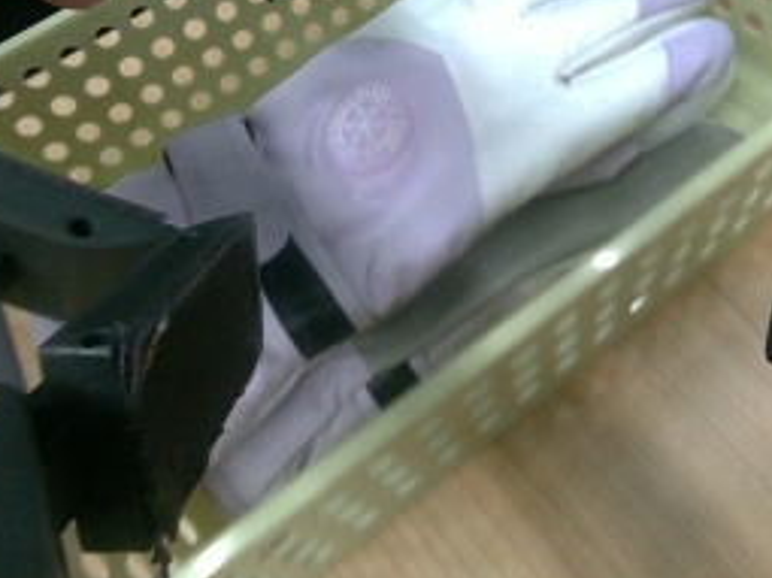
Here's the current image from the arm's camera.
Let's figure out how wide the round embossed lilac badge is.
Maybe 26 mm.

Let me know the depth of the pale green basket.
It's 262 mm away.

Tell me the distance between the pale green basket @ column 128, row 71 and the round embossed lilac badge @ column 367, row 125.
Looks like 121 mm.

